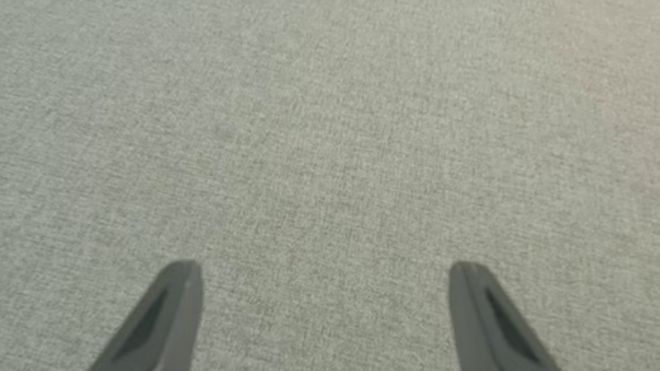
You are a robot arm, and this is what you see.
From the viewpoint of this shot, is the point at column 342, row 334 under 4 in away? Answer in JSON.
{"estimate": false}

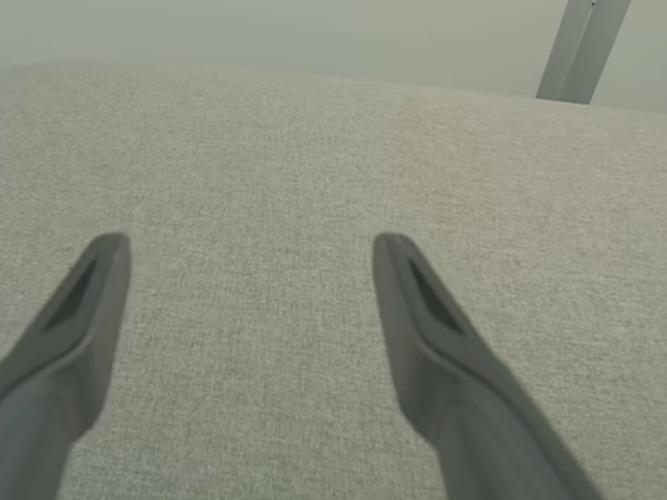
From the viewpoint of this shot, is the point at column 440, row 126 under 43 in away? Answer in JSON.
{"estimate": true}

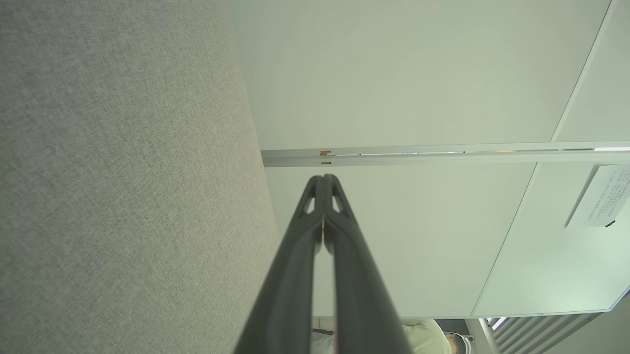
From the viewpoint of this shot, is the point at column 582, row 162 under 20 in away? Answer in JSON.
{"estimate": false}

